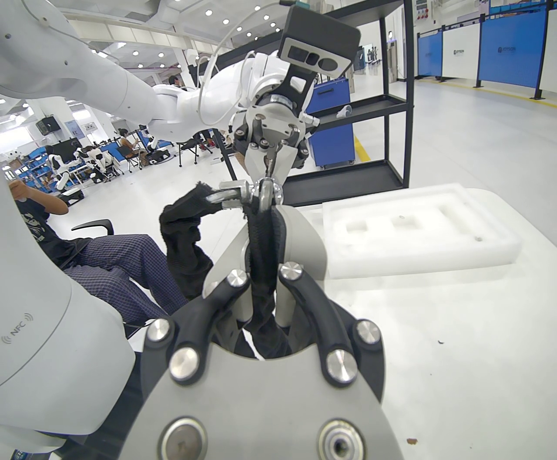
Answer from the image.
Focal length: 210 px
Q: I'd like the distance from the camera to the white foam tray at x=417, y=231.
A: 364 mm
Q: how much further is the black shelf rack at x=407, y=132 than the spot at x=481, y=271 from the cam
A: 399 mm
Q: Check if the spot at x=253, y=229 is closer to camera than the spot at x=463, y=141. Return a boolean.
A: true
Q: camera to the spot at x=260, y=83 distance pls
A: 286 mm
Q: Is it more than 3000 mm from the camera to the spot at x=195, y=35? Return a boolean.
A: true
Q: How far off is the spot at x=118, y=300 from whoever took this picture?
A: 767 mm
